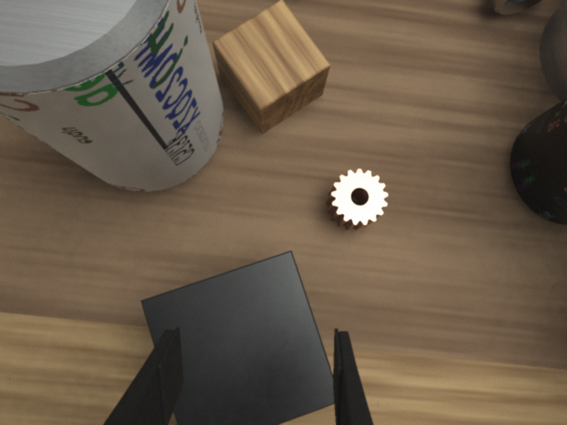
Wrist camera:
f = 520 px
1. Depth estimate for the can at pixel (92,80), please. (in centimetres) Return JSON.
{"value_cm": 11.4}
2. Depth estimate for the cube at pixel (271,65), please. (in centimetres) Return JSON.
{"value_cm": 20.3}
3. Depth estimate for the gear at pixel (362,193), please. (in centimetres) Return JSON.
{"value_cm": 21.6}
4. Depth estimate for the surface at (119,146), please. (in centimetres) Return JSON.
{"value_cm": 15.7}
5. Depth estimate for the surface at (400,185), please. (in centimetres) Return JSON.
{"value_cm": 23.1}
